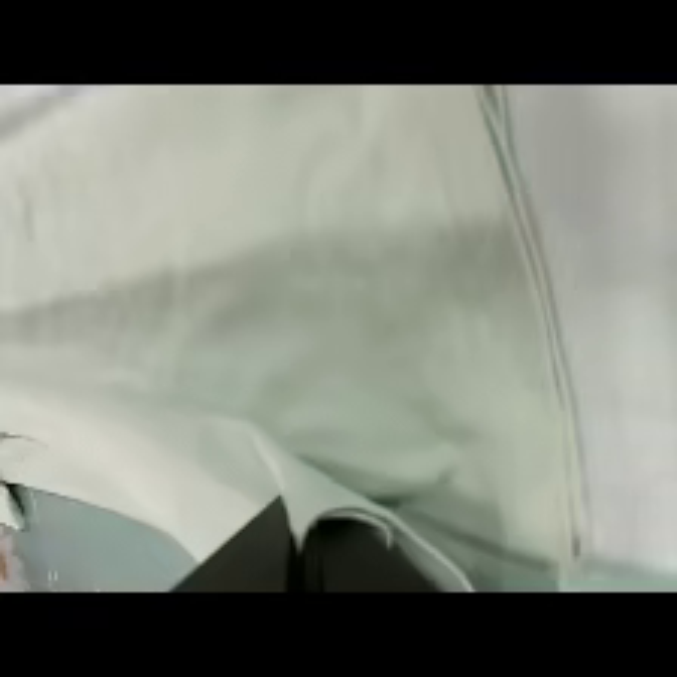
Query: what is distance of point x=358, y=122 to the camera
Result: 20.8 centimeters
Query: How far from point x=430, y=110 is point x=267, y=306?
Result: 9.9 centimeters
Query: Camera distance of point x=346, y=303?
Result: 23.8 centimeters
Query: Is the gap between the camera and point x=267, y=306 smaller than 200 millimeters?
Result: no
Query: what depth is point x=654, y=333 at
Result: 17.3 centimeters
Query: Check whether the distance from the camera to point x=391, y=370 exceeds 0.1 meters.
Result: yes
